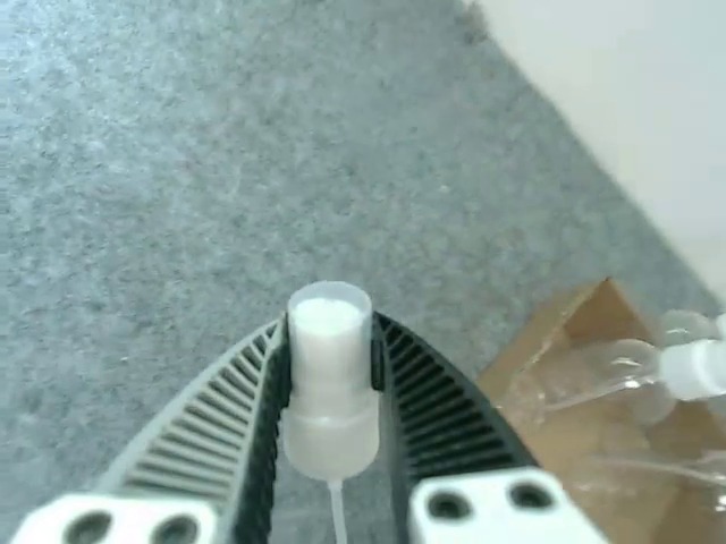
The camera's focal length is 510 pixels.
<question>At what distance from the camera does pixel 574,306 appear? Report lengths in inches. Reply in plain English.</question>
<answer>Pixel 574,306 lies at roughly 12.5 in from the camera.</answer>
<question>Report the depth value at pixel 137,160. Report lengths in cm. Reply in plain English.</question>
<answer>Pixel 137,160 lies at roughly 28.2 cm from the camera.</answer>
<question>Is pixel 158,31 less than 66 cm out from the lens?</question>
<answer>Yes</answer>
